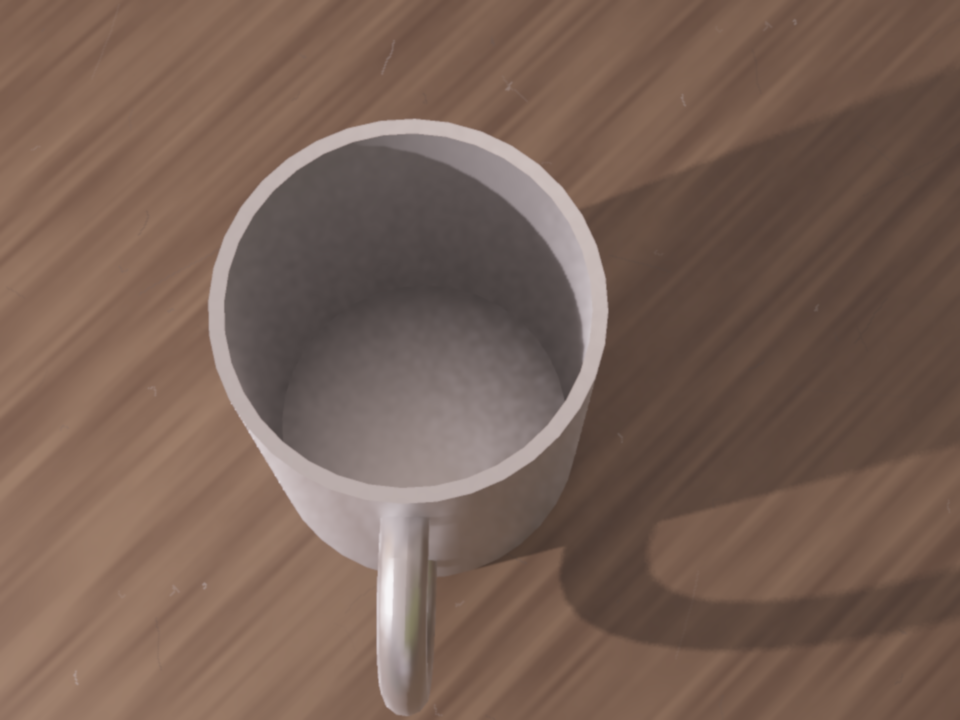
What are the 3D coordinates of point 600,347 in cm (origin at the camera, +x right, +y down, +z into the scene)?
(2.3, -0.2, 34.4)

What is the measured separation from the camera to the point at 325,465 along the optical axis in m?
0.445

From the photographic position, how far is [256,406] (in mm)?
383

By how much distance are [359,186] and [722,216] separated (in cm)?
12.4

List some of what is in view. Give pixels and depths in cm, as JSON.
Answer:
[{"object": "mug", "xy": [411, 356], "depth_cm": 45.2}]

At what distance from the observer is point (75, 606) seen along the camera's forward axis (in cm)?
44.1

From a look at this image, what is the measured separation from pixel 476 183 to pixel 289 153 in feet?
0.355

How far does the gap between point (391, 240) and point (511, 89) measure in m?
0.077

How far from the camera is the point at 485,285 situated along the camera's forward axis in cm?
44.4

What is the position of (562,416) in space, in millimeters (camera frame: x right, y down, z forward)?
(16, 11, 340)

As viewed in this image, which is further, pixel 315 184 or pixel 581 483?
pixel 581 483

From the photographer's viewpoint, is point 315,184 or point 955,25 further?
point 955,25

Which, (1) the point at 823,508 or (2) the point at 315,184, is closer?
(2) the point at 315,184

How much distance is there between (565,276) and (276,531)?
113 millimetres

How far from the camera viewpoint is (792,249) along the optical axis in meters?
0.463

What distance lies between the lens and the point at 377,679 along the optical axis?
1.431ft

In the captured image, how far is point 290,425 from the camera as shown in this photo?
448 mm

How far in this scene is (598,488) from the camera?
44.8cm
